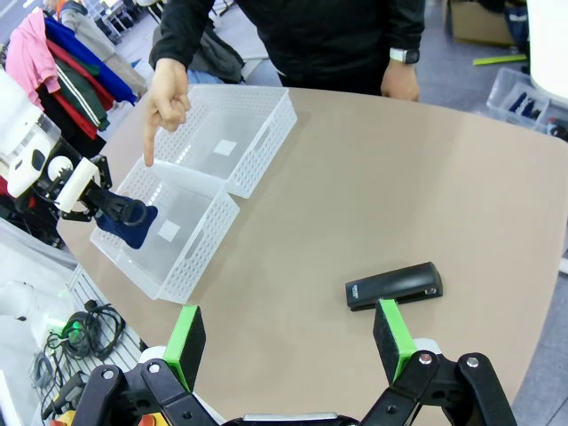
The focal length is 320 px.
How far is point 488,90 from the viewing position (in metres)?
1.493

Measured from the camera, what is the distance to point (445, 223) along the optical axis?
0.400m

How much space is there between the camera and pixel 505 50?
1562 millimetres

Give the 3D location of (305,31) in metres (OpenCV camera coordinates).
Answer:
(0.043, -0.380, 0.577)

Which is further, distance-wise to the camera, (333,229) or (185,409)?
(333,229)

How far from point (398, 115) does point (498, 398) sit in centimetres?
52.1

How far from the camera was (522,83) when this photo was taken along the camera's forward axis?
4.366ft

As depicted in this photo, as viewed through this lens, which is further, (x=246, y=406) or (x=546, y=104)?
(x=546, y=104)

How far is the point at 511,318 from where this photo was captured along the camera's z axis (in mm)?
307

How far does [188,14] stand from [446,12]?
213.6cm

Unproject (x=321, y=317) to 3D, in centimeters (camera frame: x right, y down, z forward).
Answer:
(4.9, 13.1, 41.4)

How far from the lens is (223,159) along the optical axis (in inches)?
25.29

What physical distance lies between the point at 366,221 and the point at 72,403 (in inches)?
35.25

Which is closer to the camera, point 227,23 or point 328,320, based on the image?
point 328,320

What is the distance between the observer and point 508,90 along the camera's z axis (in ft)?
4.603

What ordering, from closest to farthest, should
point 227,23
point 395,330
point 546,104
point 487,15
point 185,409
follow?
point 185,409 → point 395,330 → point 546,104 → point 487,15 → point 227,23

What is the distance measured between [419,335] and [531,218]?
0.221 m

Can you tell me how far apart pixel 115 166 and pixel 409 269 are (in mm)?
836

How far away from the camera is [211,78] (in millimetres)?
2020

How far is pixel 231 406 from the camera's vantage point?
0.401 meters

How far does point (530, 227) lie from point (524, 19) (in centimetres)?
182.6

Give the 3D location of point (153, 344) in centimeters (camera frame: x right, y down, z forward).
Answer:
(-23.0, 22.1, 50.5)

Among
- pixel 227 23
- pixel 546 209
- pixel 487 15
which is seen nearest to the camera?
pixel 546 209
